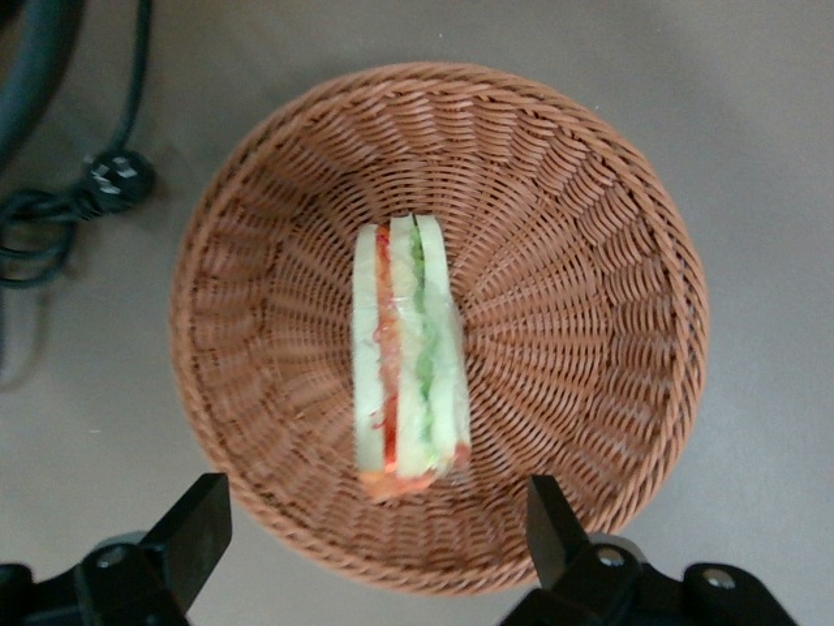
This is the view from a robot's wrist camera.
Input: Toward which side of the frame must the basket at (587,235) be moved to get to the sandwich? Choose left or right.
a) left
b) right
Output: a)
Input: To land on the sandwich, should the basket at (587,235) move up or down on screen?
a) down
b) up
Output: a)
